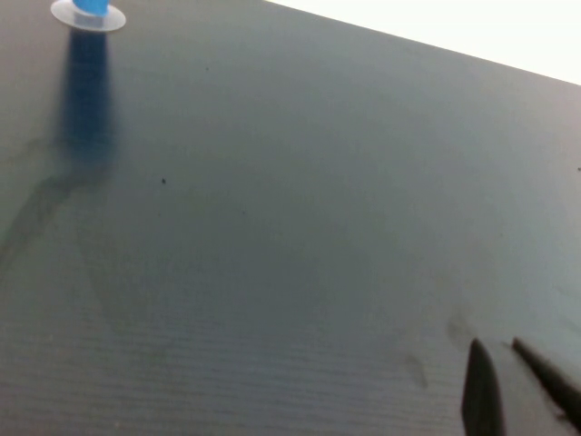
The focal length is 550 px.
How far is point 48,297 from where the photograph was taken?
0.757 feet

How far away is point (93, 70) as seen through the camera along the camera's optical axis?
0.37m

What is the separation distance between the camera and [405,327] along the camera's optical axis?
0.896 feet

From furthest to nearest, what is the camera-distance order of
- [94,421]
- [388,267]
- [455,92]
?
1. [455,92]
2. [388,267]
3. [94,421]

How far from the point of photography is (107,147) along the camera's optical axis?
312mm

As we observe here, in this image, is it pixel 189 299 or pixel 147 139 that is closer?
pixel 189 299

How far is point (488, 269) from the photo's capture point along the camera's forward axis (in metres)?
0.33

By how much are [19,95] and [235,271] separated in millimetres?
174

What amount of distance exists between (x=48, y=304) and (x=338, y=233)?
156mm

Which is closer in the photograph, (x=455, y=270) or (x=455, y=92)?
(x=455, y=270)

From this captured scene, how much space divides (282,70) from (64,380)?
311 millimetres

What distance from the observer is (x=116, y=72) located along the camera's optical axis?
0.37 m

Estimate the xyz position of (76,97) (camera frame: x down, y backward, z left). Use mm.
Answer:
(-78, -340, 127)

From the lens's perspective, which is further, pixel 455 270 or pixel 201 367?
pixel 455 270

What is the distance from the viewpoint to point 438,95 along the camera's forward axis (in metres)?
0.49

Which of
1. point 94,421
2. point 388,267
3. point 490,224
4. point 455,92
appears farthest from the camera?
point 455,92

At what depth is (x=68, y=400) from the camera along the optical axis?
0.20 m

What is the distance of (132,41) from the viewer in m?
0.41

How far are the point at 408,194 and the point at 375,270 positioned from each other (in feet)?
0.27

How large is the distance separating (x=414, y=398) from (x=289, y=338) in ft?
0.20

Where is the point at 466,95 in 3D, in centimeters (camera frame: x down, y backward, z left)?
(-11.8, -50.4, -16.7)

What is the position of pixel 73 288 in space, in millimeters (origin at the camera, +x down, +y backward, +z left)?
(27, -237, 90)

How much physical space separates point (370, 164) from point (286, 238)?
0.357ft
